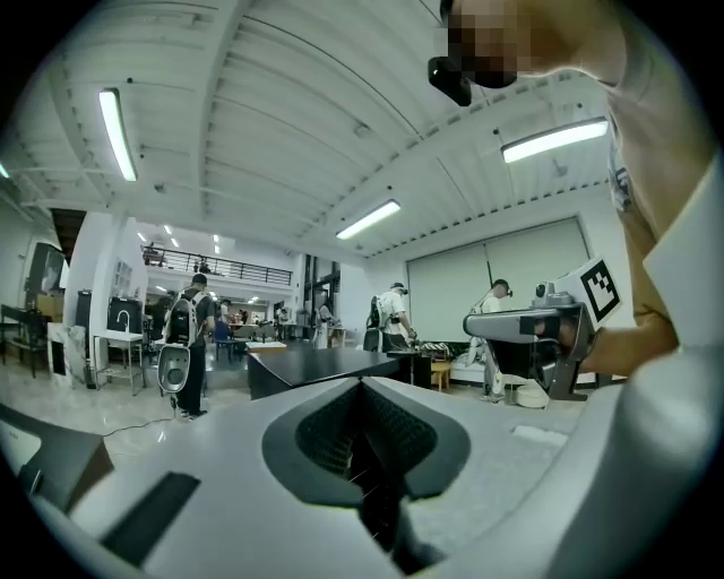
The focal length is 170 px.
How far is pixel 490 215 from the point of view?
2.441 meters

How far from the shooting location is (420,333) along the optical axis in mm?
3421

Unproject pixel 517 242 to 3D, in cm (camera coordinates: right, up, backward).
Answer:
(268.3, 79.4, -227.9)

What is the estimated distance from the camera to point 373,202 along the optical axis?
7.766ft

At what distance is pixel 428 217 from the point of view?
2.710m

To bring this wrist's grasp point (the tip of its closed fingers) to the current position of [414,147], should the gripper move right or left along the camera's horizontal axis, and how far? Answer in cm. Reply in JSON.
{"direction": "right", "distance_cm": 54.0}

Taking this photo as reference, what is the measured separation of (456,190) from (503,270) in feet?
5.329

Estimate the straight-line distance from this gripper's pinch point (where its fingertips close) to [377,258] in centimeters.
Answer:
426.7

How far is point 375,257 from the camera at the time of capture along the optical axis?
170.30 inches

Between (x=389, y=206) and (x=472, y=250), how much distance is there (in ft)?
6.426

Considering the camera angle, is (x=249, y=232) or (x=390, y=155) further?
(x=249, y=232)

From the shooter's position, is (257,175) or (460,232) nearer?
(257,175)

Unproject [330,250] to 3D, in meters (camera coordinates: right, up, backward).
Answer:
(-0.705, 0.888, -3.875)

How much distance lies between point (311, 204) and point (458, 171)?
6.764ft

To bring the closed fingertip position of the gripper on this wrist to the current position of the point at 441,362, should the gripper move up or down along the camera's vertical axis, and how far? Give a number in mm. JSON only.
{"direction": "down", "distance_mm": 1208}

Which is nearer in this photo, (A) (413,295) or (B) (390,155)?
(B) (390,155)

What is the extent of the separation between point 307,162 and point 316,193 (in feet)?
1.813

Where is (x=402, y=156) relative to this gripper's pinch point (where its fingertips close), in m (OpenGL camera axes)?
(0.431, 1.476, -1.433)

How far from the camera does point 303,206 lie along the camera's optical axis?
2.417 metres

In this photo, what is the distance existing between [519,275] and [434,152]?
241.4cm

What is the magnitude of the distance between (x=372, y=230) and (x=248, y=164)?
89.80 inches

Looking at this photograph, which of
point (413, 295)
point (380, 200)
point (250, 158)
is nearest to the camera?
point (250, 158)

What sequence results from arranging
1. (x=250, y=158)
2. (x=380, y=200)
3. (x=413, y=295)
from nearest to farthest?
(x=250, y=158) → (x=380, y=200) → (x=413, y=295)

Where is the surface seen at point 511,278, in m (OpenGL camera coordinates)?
(2.554, 0.168, -2.348)

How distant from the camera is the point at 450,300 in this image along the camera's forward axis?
10.163 ft

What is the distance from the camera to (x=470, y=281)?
286.2 centimetres

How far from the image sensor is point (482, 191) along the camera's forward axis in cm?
194.7
